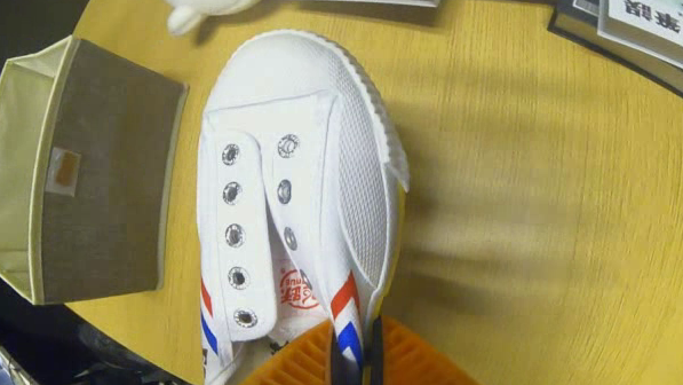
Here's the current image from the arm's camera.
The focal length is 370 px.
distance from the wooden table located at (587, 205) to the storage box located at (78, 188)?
approximately 17.3 inches
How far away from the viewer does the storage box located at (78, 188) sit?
approximately 11.0 inches
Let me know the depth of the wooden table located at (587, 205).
approximately 10.2 inches
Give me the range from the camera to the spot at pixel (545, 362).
approximately 10.3 inches
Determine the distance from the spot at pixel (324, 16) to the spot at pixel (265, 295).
approximately 13.5 inches
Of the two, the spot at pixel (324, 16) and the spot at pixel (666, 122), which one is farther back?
the spot at pixel (324, 16)
